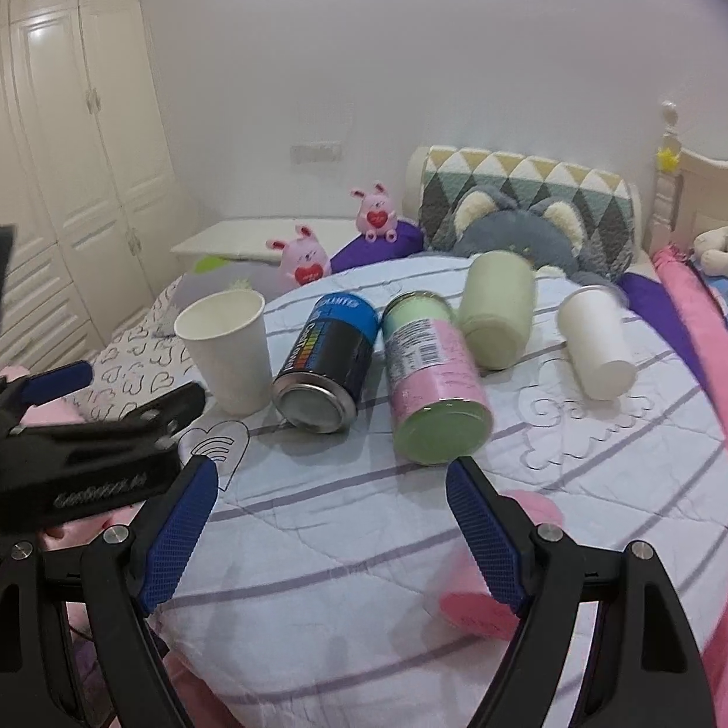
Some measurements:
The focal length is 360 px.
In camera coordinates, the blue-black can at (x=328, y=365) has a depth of 25.3 cm.
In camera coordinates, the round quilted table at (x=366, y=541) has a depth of 20.6 cm.
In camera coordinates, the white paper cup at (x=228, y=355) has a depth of 25.6 cm.
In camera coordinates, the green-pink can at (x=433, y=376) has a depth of 22.2 cm.
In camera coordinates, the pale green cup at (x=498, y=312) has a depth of 27.8 cm.
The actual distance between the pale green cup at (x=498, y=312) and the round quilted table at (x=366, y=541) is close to 20.7 cm.
